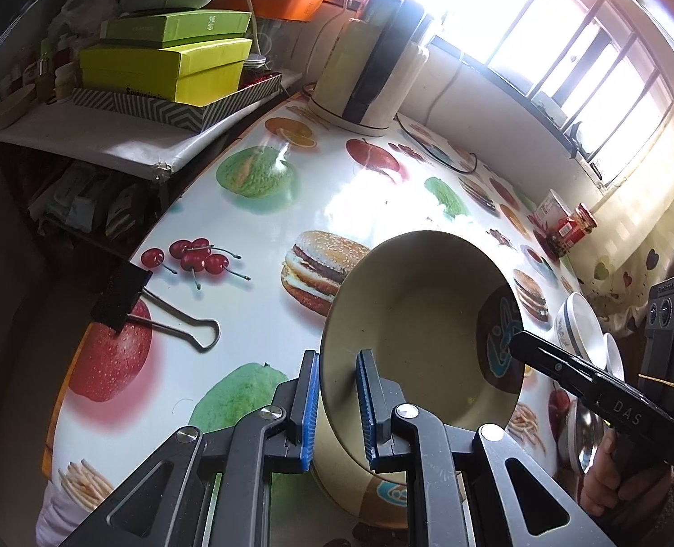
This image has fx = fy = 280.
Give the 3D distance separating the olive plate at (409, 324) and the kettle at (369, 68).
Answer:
29.9 centimetres.
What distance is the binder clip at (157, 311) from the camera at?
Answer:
15.5 centimetres.
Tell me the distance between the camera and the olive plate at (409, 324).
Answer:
14.7 centimetres.
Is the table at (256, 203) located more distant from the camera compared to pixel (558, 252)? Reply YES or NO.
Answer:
NO.
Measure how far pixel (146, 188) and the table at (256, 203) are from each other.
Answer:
40.4 centimetres.
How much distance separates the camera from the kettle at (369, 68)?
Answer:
26.4 centimetres.
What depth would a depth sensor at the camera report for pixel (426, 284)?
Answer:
15.6 centimetres.
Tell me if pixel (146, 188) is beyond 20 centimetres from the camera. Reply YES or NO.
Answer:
YES.
